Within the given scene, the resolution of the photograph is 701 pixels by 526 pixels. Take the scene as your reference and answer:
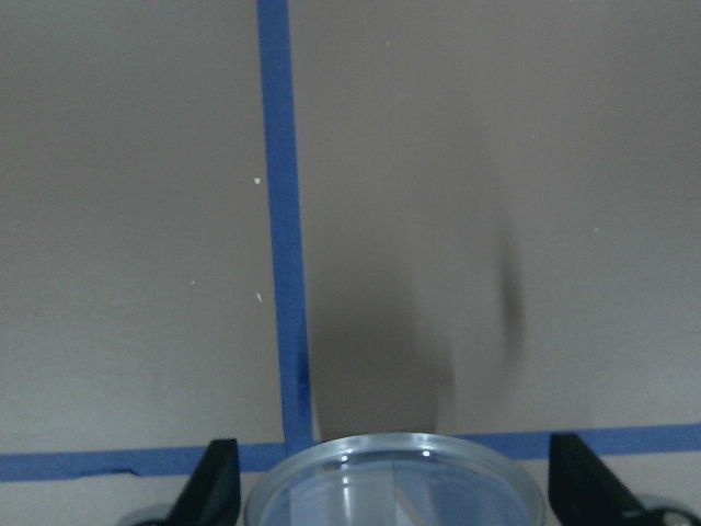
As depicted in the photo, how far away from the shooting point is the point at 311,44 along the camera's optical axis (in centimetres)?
16.5

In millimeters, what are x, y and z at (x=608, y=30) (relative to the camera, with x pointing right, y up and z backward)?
(84, 77, -166)

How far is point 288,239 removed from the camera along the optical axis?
169 mm

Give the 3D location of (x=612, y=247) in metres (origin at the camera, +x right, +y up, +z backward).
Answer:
(0.088, 0.006, -0.171)

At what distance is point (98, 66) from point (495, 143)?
132mm

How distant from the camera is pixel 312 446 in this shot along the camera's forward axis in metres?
0.172

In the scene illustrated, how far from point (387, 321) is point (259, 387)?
0.160ft

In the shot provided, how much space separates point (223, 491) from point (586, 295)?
0.129 m

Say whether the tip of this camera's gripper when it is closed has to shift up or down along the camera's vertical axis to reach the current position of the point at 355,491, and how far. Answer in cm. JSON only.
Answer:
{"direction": "down", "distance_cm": 1.9}

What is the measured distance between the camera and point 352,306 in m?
0.170

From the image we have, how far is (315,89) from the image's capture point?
166 mm

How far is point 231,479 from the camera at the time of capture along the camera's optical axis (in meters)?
0.138

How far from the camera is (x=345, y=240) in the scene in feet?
0.554

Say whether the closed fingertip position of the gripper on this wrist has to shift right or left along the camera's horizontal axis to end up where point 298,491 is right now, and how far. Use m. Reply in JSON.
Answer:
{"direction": "left", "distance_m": 0.030}

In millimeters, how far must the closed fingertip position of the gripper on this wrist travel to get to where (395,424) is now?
14

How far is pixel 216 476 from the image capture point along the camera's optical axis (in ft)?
0.407

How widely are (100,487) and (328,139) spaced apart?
0.141 meters

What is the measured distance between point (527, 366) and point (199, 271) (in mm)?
115

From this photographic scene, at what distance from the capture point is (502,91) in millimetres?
167

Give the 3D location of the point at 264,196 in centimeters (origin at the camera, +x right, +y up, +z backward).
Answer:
(-2.9, 2.2, -16.8)

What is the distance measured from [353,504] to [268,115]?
13.3cm

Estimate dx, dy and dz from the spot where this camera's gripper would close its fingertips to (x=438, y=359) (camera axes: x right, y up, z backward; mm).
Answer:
(17, 26, -12)
